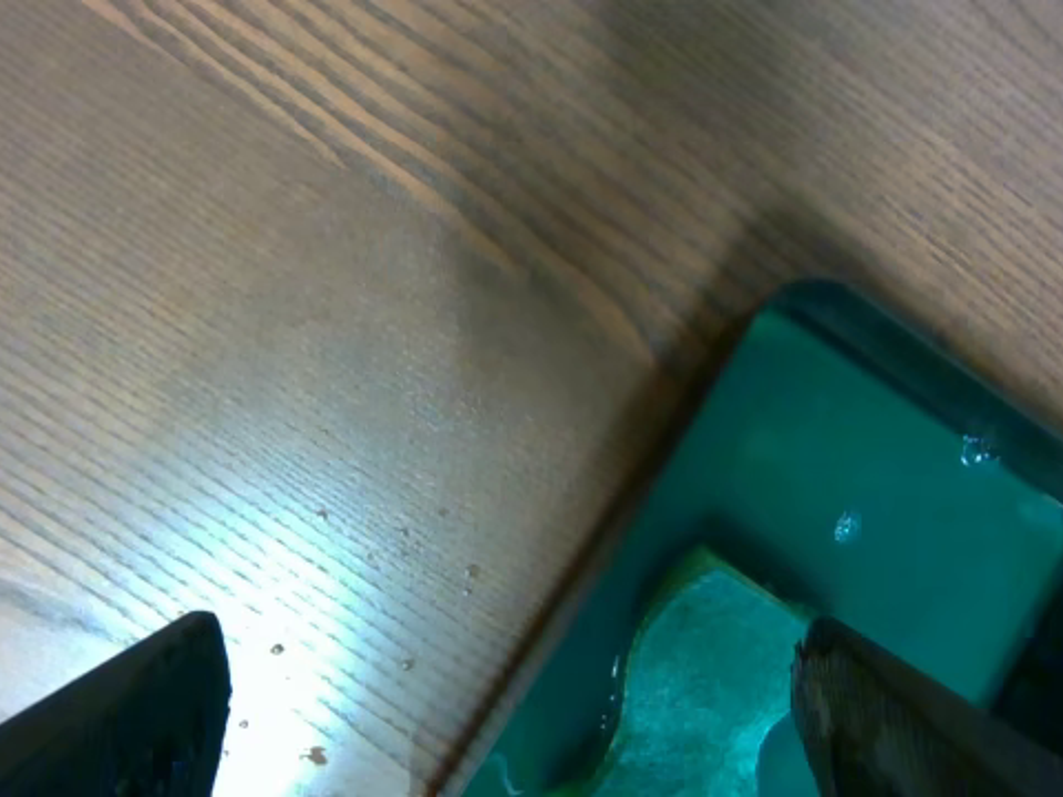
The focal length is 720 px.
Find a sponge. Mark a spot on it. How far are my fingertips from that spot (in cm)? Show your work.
Where the fingertips would meet: pixel (505, 654), depth ≈ 9.5 cm
Sponge: pixel (720, 632), depth ≈ 24.9 cm
Ahead = object depth - fingertip depth = 24.9 - 9.5 = 15.4 cm
Right of the fingertips ≈ 7.3 cm
Down from the fingertips ≈ 4.7 cm
Distance = √(ahead² + right² + down²) = √(15.4² + 7.3² + 4.7²) = 17.7 cm
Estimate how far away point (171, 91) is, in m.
0.25
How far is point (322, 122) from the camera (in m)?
0.26
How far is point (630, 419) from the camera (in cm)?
27.5
